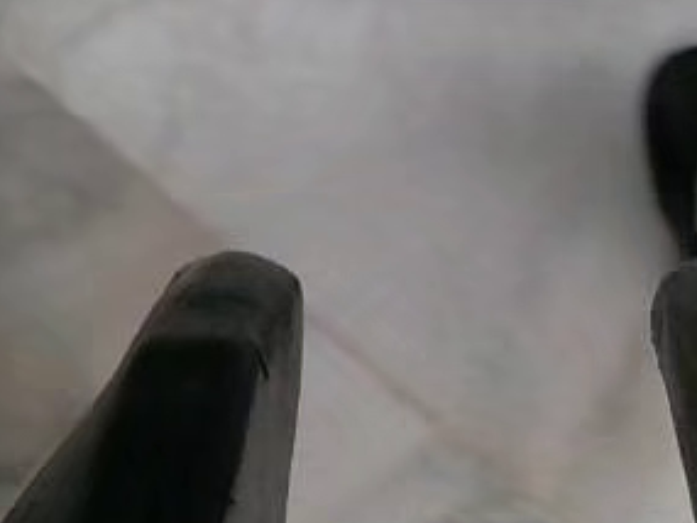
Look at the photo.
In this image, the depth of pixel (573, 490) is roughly 63.6 cm.
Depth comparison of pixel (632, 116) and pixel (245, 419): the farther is pixel (632, 116).
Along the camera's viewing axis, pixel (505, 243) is 61.2 cm out.
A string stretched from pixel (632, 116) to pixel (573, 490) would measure 24.1 cm.
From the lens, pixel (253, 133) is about 61.8 cm away.
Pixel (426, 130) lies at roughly 60.5 cm from the camera.
